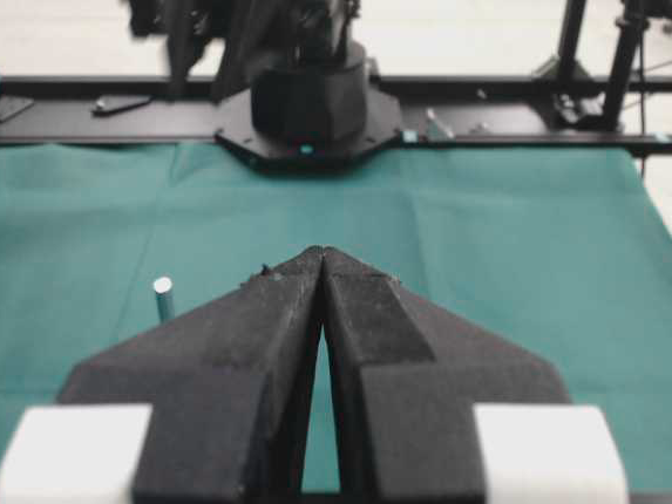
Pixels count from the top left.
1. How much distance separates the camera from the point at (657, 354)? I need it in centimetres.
Depth: 51.4 centimetres.
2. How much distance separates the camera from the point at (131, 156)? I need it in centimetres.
Depth: 70.5 centimetres.
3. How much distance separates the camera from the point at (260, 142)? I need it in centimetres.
Depth: 69.3 centimetres.
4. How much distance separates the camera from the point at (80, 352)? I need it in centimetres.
Depth: 50.0 centimetres.
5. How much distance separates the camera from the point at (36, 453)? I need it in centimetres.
Depth: 5.4 centimetres.
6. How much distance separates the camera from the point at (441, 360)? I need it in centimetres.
Depth: 6.6 centimetres.
